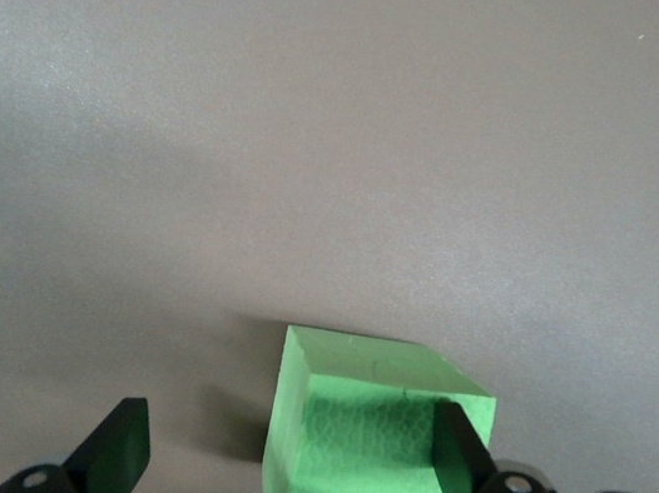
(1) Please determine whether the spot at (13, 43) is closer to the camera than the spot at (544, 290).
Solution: Yes
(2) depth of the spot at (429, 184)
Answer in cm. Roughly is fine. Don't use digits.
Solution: Twenty centimetres
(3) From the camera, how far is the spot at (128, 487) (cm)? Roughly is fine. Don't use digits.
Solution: Fourteen centimetres
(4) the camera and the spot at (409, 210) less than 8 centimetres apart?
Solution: No
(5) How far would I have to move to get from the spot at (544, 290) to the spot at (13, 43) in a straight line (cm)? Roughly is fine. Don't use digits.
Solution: Twenty-three centimetres
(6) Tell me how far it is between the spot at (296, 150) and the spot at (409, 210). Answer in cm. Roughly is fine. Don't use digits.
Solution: Five centimetres
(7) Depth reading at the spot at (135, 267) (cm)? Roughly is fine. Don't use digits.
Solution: Nineteen centimetres
